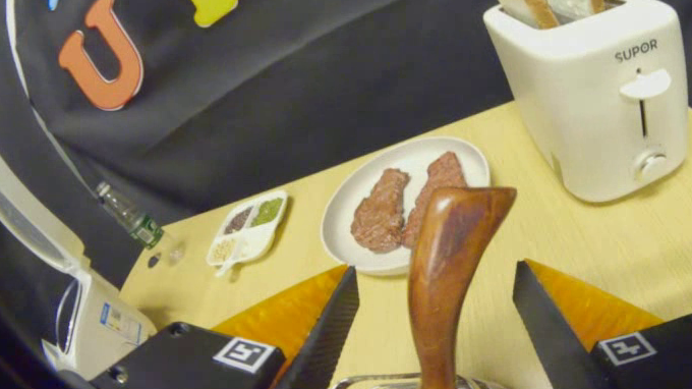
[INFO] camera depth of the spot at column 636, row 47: 11.8 cm
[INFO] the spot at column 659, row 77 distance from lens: 12.1 cm
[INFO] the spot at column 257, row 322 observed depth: 10.8 cm
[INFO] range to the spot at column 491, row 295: 23.2 cm
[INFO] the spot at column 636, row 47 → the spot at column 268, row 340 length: 25.0 cm
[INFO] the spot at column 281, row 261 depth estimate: 43.2 cm
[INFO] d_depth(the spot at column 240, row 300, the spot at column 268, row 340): 31.3 cm
